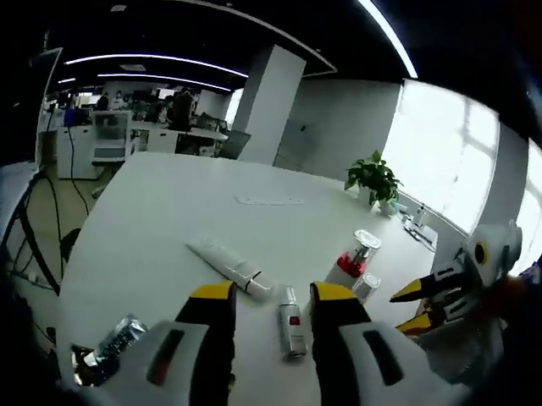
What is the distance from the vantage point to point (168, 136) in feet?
6.10

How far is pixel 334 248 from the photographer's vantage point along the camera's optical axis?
0.48 meters

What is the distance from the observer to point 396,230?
846mm

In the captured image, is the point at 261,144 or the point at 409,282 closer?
the point at 409,282

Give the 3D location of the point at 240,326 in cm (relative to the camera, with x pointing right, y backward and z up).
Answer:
(-4.8, -20.2, -17.2)

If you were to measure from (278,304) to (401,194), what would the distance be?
2482mm

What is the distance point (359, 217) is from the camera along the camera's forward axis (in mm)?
820

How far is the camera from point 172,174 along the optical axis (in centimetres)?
61.1

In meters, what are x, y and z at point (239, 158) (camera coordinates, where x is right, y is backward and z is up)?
(-0.589, -2.900, 0.746)

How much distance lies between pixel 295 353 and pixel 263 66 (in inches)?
133.23

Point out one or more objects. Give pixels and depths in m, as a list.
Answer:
- tabletop (161, 211): 0.381 m

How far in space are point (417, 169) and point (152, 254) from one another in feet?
9.11

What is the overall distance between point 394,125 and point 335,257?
2.71 m

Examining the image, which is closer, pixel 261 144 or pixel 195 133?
pixel 195 133

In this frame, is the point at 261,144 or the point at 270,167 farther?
the point at 261,144

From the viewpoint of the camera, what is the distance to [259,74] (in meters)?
2.49

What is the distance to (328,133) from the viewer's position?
10.345 ft

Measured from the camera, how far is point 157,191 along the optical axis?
45.8cm
